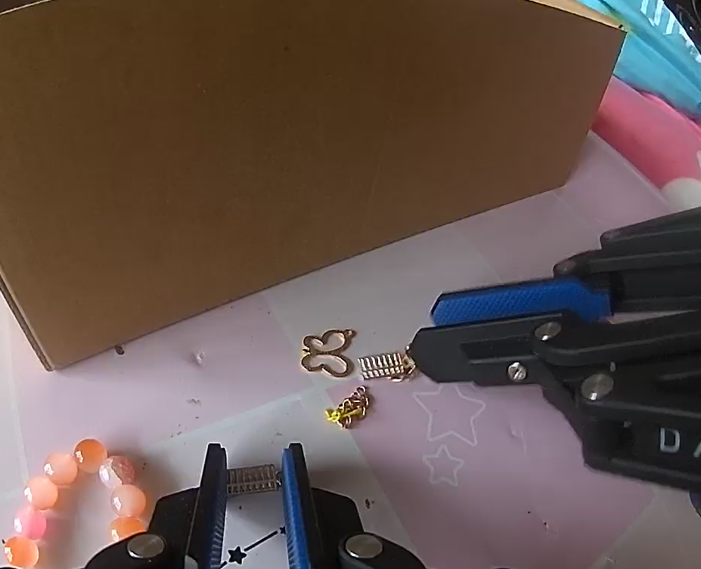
The camera is separated from the butterfly pendant @ 326,354 by 15 cm.
A straight line from the open box @ 252,128 to the butterfly pendant @ 326,354 would be 8 cm long.
Between the spot at pixel 423,125 and the open box @ 252,128, the more distant from the lens is the spot at pixel 423,125.
In camera coordinates, the spot at pixel 452,360 has a depth of 13 cm.
The camera is separated from the spot at pixel 550,564 by 11 cm.
Of the two, the spot at pixel 74,476 and the spot at pixel 587,186, the farther is the spot at pixel 587,186.
